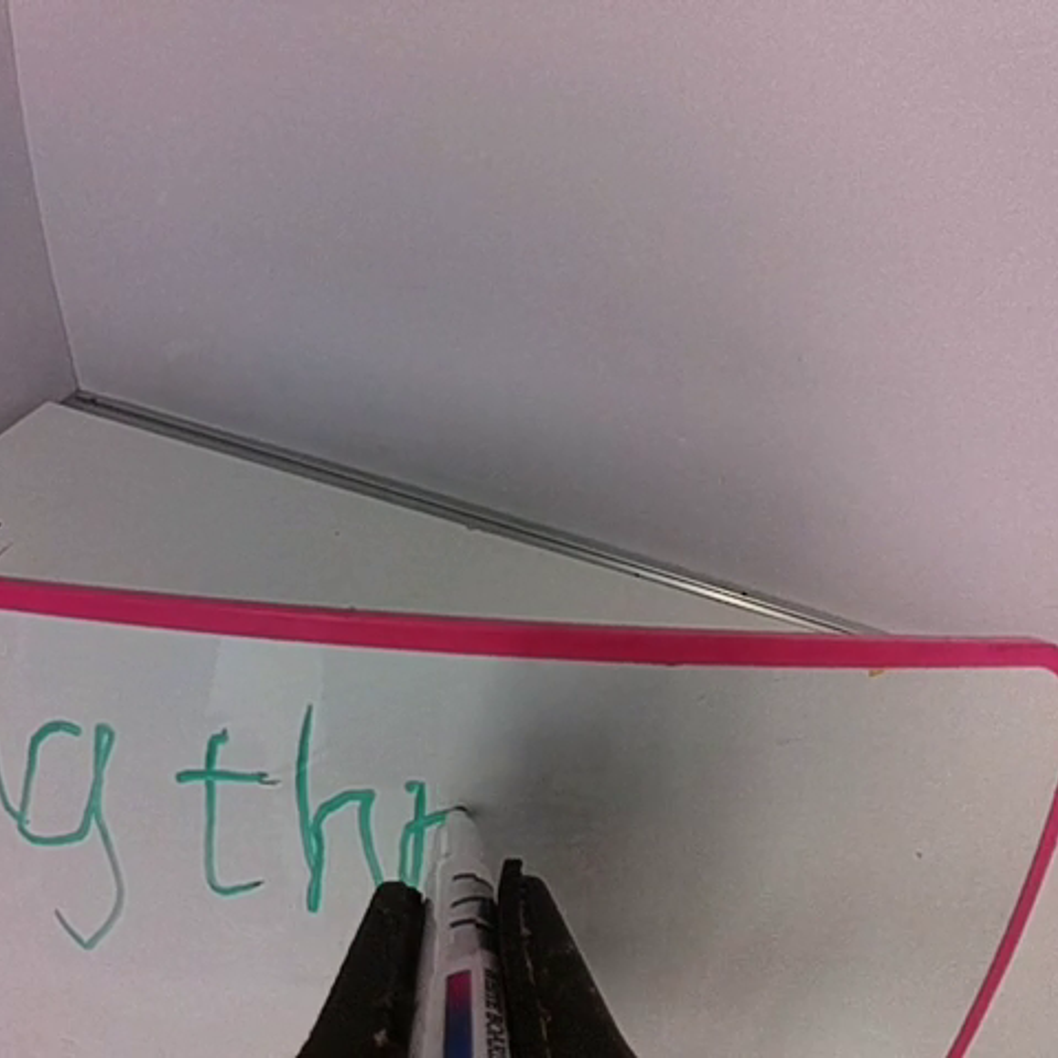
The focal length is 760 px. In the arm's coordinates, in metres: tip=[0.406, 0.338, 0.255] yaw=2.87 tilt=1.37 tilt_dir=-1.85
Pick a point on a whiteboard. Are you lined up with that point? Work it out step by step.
Whiteboard: at (115, 827)
Where the gripper would land if lowered straight down: (472, 912)
Offset right in the image ≈ -0.071 m
Offset up in the image ≈ 0.029 m
Image right, in the arm's axes = (cos(yaw), sin(yaw)) = (cos(2.87), sin(2.87)) = (-0.963, 0.268)
Image up, in the arm's axes = (-sin(yaw), cos(yaw)) = (-0.268, -0.963)
Move = offset right * image right + offset up * image up = -0.071 * (-0.963, 0.268) + 0.029 * (-0.268, -0.963) = (0.061, -0.047) m
Target = tip + move = (0.406, 0.338) + (0.061, -0.047) = (0.467, 0.291) m
Length of the move = sqrt(0.061^2 + (-0.047)^2) = 0.077 m
Lined up (within 0.02 m)? 0.077 >= 0.02, so no
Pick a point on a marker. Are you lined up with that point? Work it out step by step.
Marker: at (459, 1023)
Where the gripper would land if lowered straight down: (472, 912)
Offset right in the image ≈ -0.002 m
Offset up in the image ≈ -0.022 m
Image right, in the arm's axes = (cos(yaw), sin(yaw)) = (cos(2.87), sin(2.87)) = (-0.963, 0.268)
Image up, in the arm's axes = (-sin(yaw), cos(yaw)) = (-0.268, -0.963)
Move = offset right * image right + offset up * image up = -0.002 * (-0.963, 0.268) + (-0.022) * (-0.268, -0.963) = (0.008, 0.021) m
Target = tip + move = (0.406, 0.338) + (0.008, 0.021) = (0.414, 0.359) m
Length of the move = sqrt(0.008^2 + 0.021^2) = 0.022 m
Lined up (within 0.02 m)? 0.022 >= 0.02, so no
